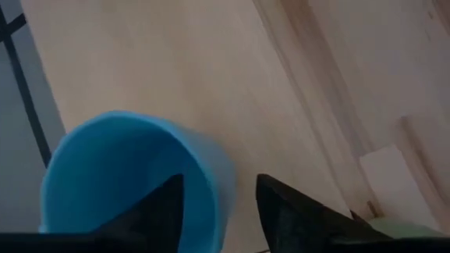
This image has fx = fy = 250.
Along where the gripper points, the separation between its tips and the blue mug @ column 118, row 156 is 5 centimeters.
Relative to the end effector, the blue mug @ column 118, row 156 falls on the left.
